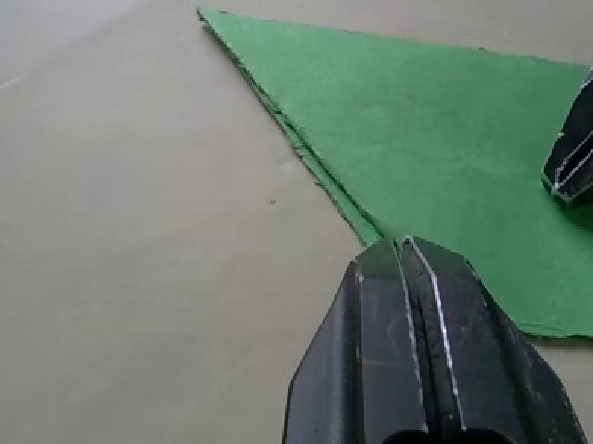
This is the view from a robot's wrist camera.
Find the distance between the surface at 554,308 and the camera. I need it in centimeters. Roughly 9.7 centimeters
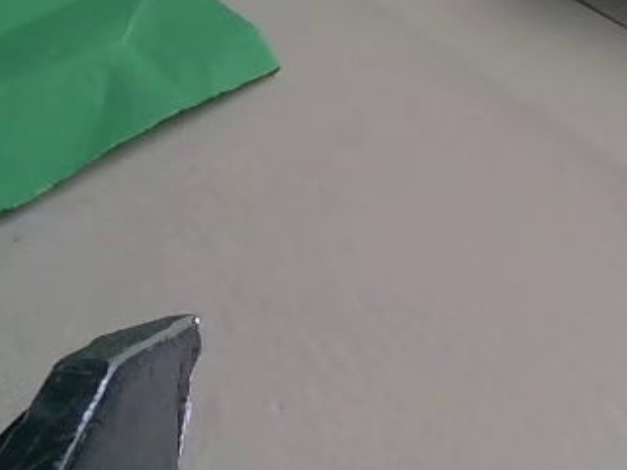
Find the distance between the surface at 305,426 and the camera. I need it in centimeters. Roughly 17.1 centimeters
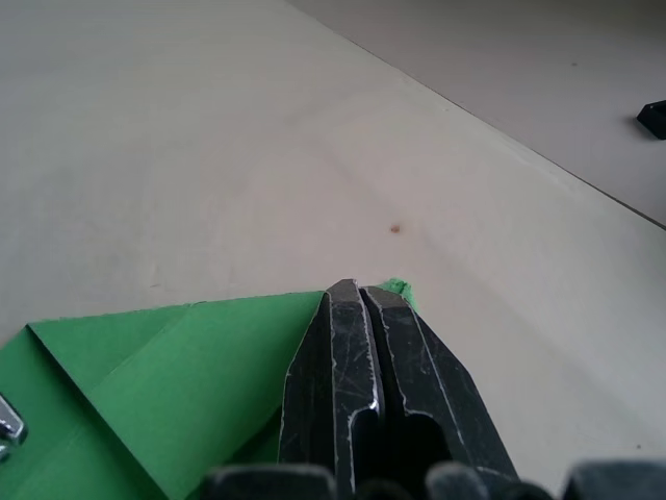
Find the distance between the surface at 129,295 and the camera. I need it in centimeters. Roughly 10.9 centimeters
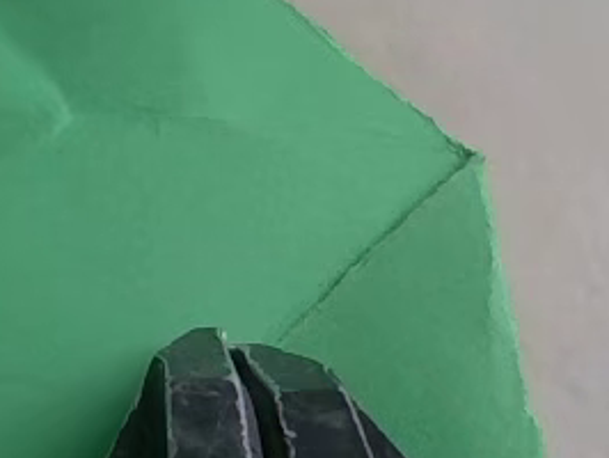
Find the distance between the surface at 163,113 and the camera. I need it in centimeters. Roughly 12.7 centimeters
